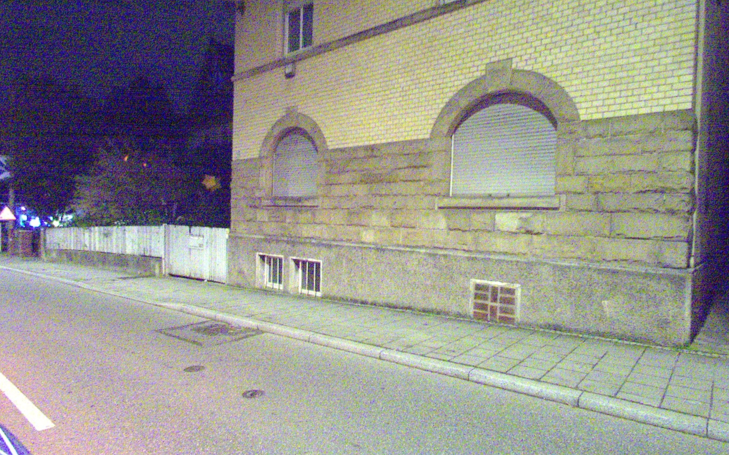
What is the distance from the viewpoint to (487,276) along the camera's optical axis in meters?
6.47

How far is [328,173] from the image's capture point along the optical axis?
8.68 meters

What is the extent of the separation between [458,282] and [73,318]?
21.3ft

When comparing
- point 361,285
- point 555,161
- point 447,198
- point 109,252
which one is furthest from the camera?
point 109,252

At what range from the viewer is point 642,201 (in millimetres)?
5261

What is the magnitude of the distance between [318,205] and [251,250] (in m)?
2.43

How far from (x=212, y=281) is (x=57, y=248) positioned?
13.2 meters

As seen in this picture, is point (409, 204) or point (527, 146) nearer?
point (527, 146)

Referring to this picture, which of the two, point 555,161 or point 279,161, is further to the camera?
point 279,161

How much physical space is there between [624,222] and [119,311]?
27.5 feet

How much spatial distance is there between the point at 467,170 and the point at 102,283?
10.4 meters

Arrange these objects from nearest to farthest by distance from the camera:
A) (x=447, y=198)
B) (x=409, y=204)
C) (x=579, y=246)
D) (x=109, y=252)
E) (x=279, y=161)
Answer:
1. (x=579, y=246)
2. (x=447, y=198)
3. (x=409, y=204)
4. (x=279, y=161)
5. (x=109, y=252)

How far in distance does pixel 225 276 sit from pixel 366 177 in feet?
17.0

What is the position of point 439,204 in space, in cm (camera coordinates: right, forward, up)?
(120, 706, 36)

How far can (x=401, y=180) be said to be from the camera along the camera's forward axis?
7.53 metres

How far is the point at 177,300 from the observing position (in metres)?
8.95

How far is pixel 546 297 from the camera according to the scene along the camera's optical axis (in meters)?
5.93

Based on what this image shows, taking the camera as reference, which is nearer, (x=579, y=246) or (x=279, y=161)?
(x=579, y=246)

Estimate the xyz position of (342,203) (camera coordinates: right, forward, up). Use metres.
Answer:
(-0.42, 8.38, 0.44)

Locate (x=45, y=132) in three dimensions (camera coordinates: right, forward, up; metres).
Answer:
(-19.58, 26.85, 5.69)

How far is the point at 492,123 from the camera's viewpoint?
6.72 m

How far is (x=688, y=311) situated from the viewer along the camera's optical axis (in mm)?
4901

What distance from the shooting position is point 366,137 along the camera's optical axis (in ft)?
26.4
